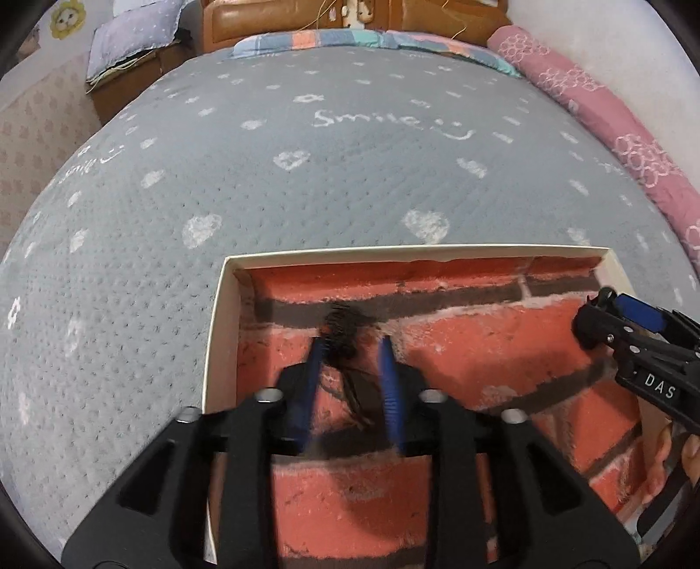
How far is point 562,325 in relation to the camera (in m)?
0.162

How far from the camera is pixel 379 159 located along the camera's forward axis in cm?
26.6

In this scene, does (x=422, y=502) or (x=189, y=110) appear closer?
(x=422, y=502)

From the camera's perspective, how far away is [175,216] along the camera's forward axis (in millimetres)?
216

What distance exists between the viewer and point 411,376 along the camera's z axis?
0.287 feet

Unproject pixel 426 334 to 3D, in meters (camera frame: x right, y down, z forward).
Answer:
(0.047, 0.034, 0.159)

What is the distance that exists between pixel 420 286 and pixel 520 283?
0.087 m

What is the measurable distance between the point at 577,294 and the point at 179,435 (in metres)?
0.280

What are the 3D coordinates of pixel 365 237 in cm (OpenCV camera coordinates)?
(1.1, -3.1, 20.1)

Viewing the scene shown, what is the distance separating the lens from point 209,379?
0.108 m

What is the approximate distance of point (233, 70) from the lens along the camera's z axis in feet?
1.920

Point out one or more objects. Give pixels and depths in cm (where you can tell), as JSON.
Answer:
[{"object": "dangling pendant", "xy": [342, 333], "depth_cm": 14.4}, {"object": "pink bolster", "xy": [612, 144]}, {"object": "grey quilt", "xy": [306, 197], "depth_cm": 22.7}, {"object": "shallow cream-walled box", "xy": [217, 333], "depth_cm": 12.4}]

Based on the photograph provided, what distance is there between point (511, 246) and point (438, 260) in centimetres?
5.6

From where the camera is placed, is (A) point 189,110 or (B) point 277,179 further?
(A) point 189,110

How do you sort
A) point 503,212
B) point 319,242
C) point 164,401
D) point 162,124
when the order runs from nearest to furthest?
point 164,401 < point 319,242 < point 503,212 < point 162,124

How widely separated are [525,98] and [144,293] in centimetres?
99.0

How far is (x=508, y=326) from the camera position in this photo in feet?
0.532

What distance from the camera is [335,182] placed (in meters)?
0.240
